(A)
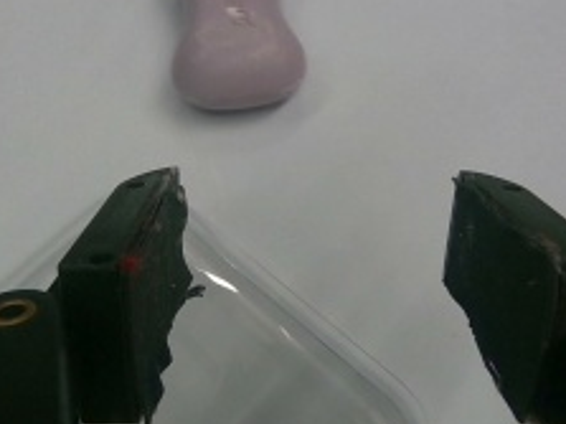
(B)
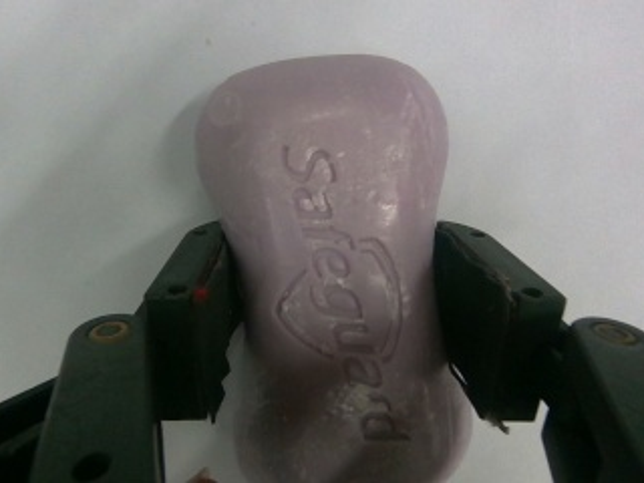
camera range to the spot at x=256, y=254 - 81 mm
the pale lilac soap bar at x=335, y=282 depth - 80 mm
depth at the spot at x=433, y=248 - 94 mm
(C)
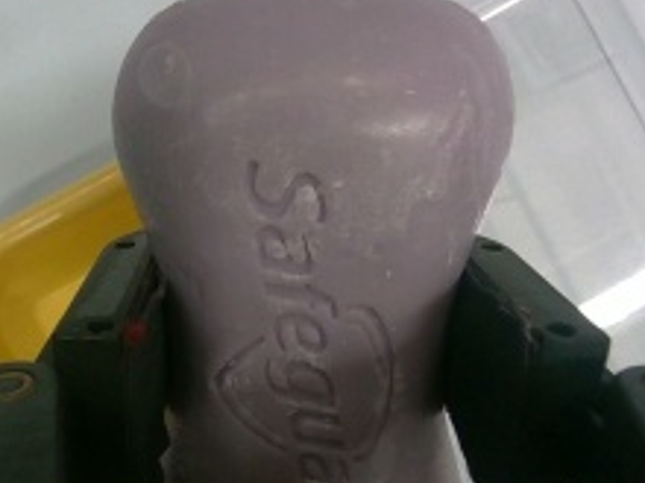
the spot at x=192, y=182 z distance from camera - 77 mm
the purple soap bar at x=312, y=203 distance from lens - 77 mm
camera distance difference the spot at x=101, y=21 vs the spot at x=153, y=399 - 89 mm
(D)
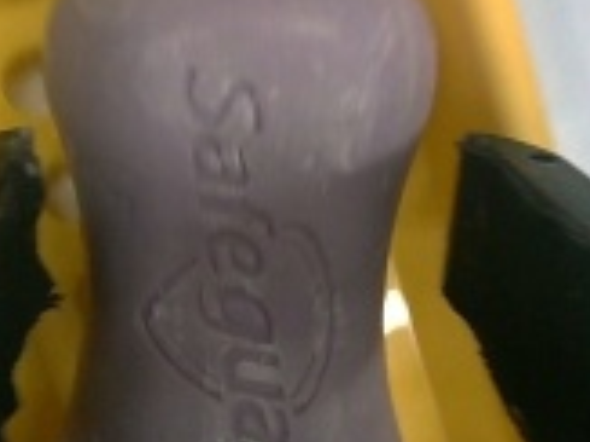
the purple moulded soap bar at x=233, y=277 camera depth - 85 mm
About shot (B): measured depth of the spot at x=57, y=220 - 105 mm
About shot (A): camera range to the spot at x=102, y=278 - 71 mm
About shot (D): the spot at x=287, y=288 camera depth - 86 mm
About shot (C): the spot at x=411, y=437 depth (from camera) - 89 mm
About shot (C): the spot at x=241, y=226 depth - 78 mm
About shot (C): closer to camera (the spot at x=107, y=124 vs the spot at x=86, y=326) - the spot at x=86, y=326
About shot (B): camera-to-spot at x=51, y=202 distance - 104 mm
